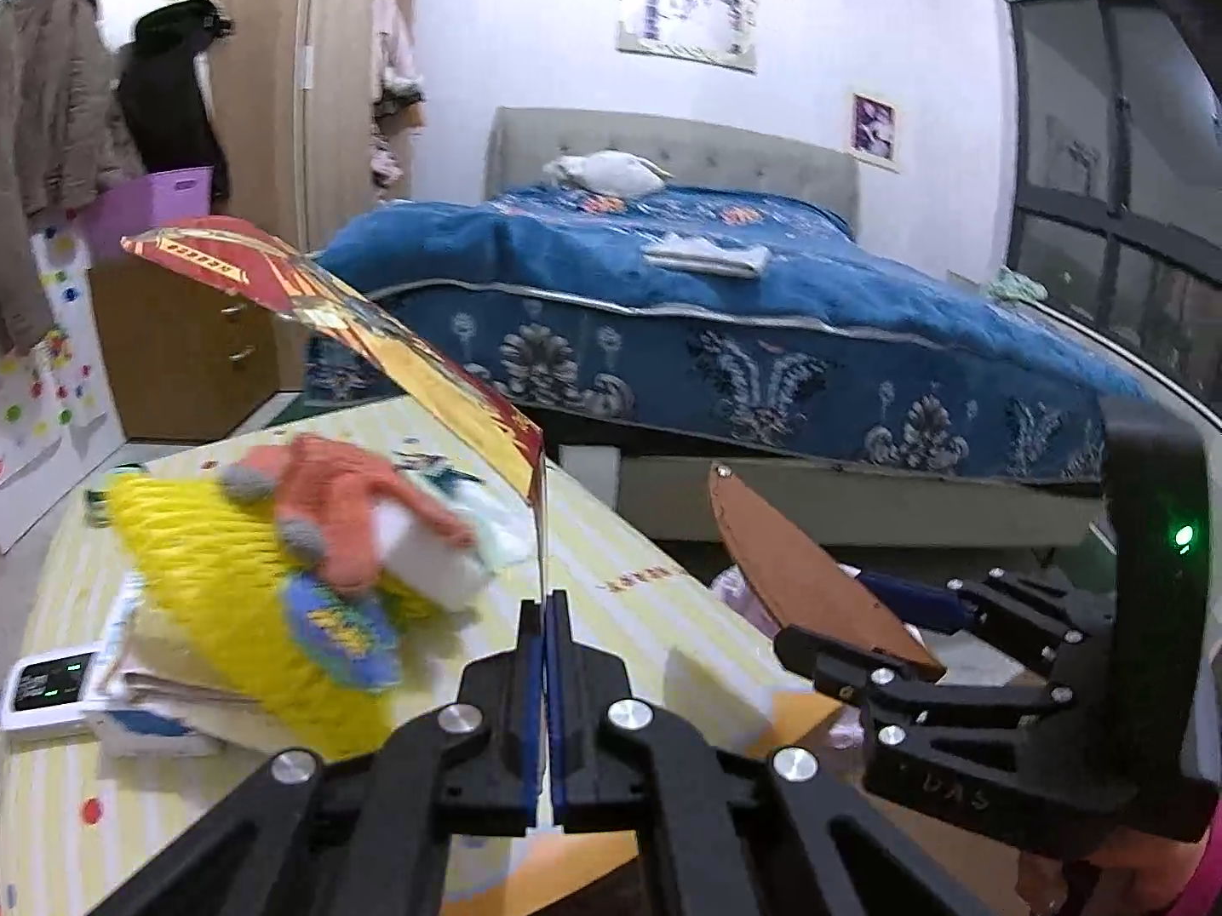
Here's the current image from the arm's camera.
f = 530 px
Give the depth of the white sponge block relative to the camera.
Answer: 0.255 m
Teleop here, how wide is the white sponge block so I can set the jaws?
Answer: 0.028 m
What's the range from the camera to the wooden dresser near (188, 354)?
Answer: 1.182 m
